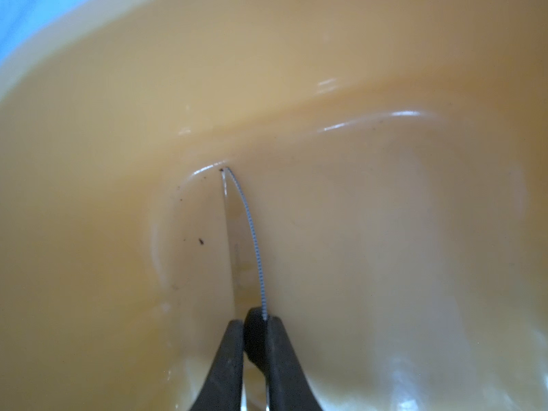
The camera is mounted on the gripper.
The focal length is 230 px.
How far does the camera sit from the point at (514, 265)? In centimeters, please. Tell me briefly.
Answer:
Maybe 8.3 cm.
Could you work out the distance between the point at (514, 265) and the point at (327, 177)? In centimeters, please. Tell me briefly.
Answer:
Estimated: 6.5 cm.
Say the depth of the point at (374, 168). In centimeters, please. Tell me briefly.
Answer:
Roughly 8.9 cm.
